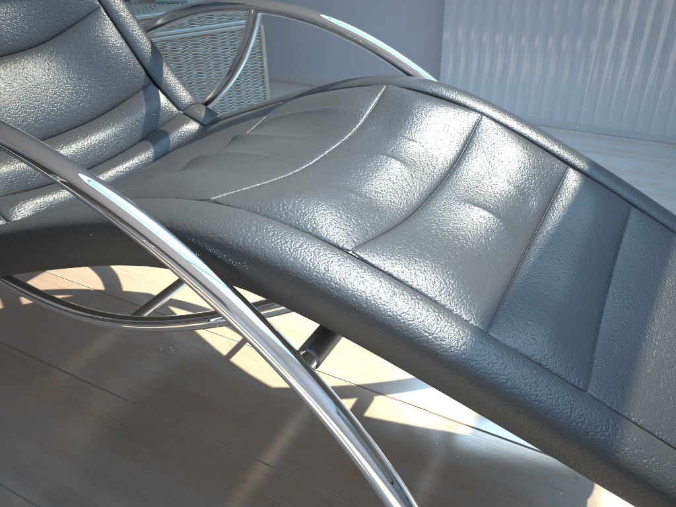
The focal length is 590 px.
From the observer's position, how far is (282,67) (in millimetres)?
3080

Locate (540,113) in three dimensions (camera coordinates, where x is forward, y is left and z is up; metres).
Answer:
(2.44, -0.84, 0.58)

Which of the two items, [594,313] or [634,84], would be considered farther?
[634,84]

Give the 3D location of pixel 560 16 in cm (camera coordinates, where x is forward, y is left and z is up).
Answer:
(223, -85, 90)

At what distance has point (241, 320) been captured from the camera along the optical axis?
639 mm

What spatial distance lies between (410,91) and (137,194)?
0.56m

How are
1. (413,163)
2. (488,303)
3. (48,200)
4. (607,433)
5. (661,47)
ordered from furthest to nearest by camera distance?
(661,47)
(48,200)
(413,163)
(488,303)
(607,433)

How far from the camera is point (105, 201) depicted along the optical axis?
0.66m

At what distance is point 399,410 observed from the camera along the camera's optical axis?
1.16 metres

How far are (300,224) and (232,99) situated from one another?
1.83 metres

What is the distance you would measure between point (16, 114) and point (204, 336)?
24.0 inches

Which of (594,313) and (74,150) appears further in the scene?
(74,150)

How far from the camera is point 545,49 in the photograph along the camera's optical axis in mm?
2312

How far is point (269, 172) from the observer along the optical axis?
874mm

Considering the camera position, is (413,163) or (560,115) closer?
(413,163)

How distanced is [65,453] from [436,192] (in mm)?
830

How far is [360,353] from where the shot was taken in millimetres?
1299

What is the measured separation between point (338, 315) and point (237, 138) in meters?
0.57

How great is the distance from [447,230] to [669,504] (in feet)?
1.33

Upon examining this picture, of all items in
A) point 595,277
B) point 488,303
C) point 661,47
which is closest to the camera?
point 488,303

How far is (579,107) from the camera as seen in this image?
2353 mm

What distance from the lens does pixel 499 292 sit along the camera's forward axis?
75 centimetres

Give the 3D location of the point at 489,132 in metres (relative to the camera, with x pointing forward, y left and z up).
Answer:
(1.05, -0.27, 0.22)
